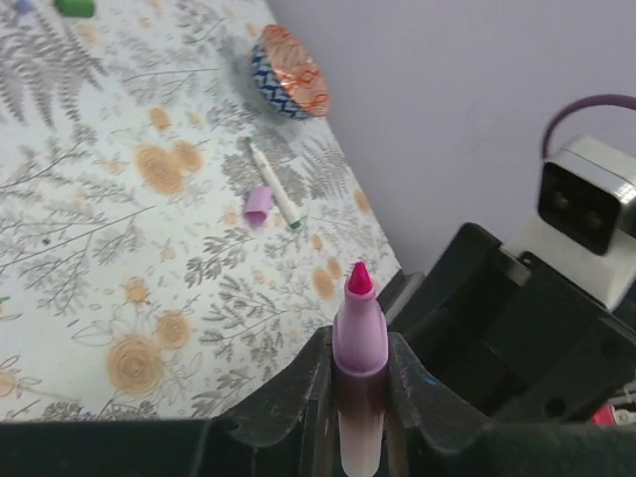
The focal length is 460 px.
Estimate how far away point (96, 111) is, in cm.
35.3
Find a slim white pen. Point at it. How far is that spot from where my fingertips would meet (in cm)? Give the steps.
Where the fingertips would meet: pixel (360, 340), depth ≈ 14.9 cm
Slim white pen: pixel (289, 211), depth ≈ 51.9 cm
Ahead = object depth - fingertip depth = 51.9 - 14.9 = 37.0 cm
Right of the fingertips ≈ -8.4 cm
Down from the fingertips ≈ -10.1 cm
Distance = √(ahead² + right² + down²) = √(37.0² + (-8.4)² + (-10.1)²) = 39.3 cm
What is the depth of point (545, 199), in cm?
21.8
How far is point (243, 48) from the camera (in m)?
0.57
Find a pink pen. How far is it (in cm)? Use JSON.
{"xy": [359, 326], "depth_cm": 11.3}
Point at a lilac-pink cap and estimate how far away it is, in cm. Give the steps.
Location: (258, 204)
Edge pixels: (251, 225), (264, 186)
Size in the image = √((264 - 251)² + (225 - 186)²) = 41 px
Physical size ≈ 4.2 cm
Distance = focal length × physical size / size in the image = 460 × 4.2 / 41 = 47.1 cm
